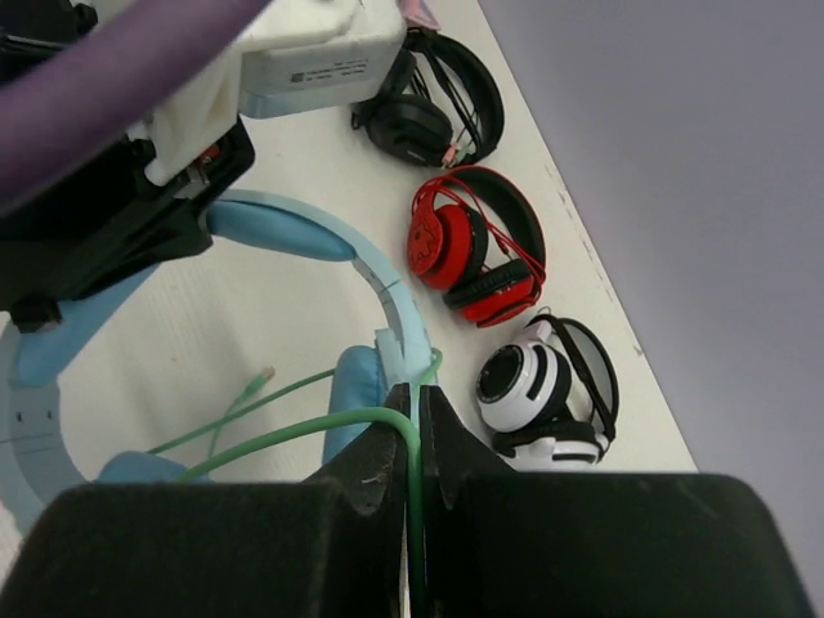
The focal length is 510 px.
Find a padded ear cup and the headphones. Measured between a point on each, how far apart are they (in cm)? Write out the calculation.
Padded ear cup: at (407, 128), depth ≈ 50.8 cm
Headphones: at (447, 241), depth ≈ 48.0 cm
Offset across the image ≈ 12.4 cm
Depth offset = 50.8 - 48.0 = 2.8 cm
Distance = sqrt(offset across the image^2 + depth offset^2) = sqrt(12.4^2 + 2.8^2) = 12.7 cm
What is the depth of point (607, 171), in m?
0.641
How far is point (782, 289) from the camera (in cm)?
53.0
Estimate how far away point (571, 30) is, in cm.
61.3
